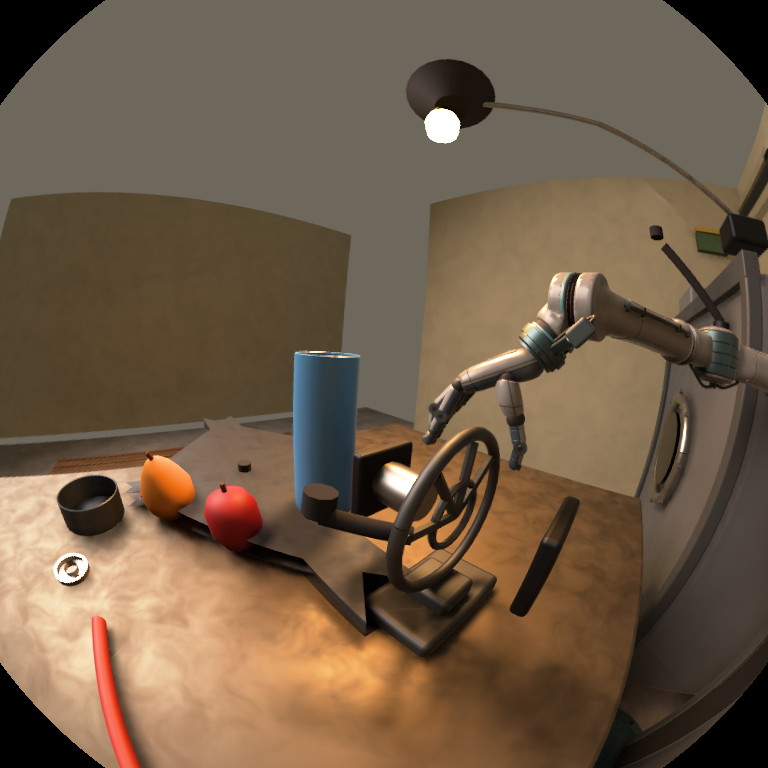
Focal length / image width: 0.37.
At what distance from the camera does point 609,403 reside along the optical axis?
183.2cm

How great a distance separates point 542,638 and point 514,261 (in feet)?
9.197

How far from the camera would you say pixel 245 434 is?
31.65 inches

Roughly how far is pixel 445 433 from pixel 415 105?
290.5cm

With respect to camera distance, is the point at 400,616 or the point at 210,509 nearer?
the point at 400,616

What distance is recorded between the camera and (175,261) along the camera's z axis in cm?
260.2

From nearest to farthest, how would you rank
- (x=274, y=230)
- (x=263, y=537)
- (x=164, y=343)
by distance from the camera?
(x=263, y=537)
(x=164, y=343)
(x=274, y=230)

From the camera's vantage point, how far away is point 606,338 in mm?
1823

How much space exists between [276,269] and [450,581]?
13.419 ft

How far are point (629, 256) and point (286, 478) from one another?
2741 mm

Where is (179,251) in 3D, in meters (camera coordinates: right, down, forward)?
(-2.497, -1.618, 2.604)

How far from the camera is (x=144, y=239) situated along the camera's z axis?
7.347 ft

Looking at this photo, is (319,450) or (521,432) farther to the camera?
(319,450)

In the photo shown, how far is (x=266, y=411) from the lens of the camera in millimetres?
3861

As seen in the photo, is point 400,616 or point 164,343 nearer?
point 400,616

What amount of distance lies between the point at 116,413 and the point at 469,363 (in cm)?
414.3

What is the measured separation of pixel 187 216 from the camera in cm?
254.2

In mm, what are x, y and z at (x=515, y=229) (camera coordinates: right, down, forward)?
(1277, -1500, 2296)

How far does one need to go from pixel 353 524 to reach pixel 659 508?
1.369 meters

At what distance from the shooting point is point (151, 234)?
228.5 centimetres

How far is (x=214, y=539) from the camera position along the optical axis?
1.239ft

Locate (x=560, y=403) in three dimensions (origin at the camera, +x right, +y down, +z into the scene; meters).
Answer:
(1.533, 0.169, 2.157)

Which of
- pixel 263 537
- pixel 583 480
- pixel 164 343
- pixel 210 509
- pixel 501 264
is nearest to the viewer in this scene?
pixel 210 509
